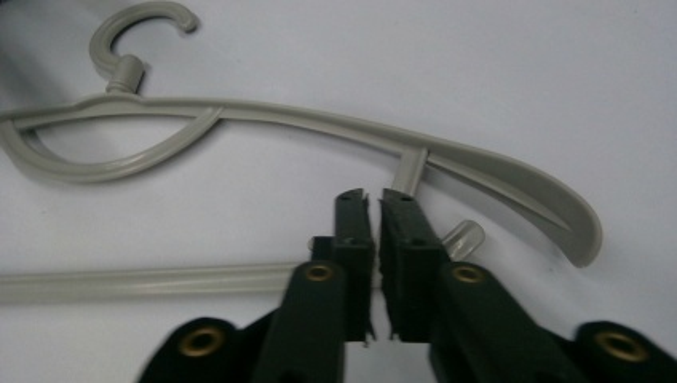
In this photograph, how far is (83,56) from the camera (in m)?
0.214

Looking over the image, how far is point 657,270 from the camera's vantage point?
126 millimetres

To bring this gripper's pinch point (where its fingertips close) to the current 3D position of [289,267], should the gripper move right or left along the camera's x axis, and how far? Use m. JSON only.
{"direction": "left", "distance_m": 0.024}

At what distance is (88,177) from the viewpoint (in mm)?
163

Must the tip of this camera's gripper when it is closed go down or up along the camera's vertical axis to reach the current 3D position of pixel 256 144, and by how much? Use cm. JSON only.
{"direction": "up", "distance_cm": 3.2}

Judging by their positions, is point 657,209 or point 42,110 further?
point 42,110

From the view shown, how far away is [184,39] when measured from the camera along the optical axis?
21.2 cm

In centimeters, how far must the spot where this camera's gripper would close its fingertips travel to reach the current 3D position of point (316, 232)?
3.8

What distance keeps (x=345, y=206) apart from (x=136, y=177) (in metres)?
0.123

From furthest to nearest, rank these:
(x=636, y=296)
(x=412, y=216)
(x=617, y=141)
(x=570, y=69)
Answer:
(x=570, y=69) > (x=617, y=141) > (x=636, y=296) > (x=412, y=216)

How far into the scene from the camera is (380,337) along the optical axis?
12.5cm

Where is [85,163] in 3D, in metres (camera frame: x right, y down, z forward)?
(-0.128, -0.015, 0.174)

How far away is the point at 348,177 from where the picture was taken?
0.155 m

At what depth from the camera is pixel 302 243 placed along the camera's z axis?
0.143m

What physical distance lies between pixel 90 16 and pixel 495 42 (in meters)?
0.260

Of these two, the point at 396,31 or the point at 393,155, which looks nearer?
the point at 393,155

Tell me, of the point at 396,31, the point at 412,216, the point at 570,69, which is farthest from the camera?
the point at 396,31

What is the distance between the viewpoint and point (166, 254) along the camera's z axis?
14.7 centimetres

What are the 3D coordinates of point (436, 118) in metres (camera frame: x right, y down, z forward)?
(0.048, -0.035, 0.166)

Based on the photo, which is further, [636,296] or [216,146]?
[216,146]

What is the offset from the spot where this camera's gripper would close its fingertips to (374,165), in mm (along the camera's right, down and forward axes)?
(8, -21, 45)

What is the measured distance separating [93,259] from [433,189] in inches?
5.95

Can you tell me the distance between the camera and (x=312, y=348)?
5.3cm

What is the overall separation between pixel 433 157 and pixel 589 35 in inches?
4.68

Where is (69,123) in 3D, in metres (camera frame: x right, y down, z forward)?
(-0.145, -0.037, 0.186)

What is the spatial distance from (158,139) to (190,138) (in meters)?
0.022

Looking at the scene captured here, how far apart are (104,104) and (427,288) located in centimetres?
19.0
